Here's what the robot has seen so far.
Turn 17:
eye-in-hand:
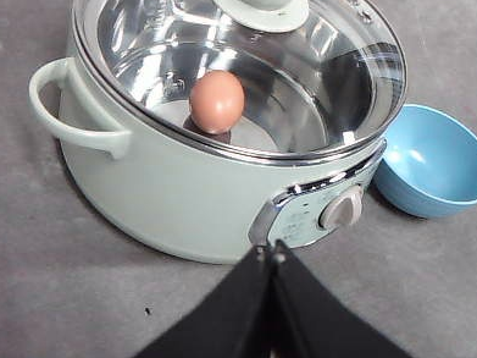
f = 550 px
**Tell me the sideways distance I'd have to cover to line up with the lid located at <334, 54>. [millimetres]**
55 mm to the right

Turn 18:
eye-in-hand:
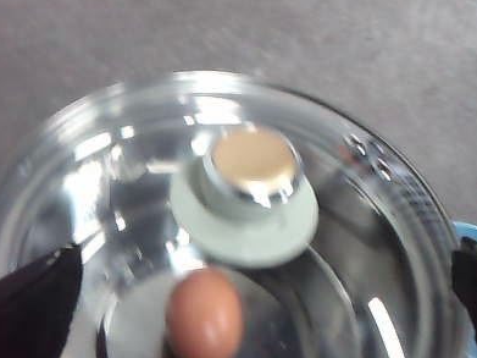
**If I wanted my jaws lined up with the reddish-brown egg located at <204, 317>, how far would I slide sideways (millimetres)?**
36 mm to the left

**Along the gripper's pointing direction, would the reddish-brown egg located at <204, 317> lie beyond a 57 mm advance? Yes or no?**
yes

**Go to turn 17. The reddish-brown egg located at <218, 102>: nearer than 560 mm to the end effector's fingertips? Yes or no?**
yes

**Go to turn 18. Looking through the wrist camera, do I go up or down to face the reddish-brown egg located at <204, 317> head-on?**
down

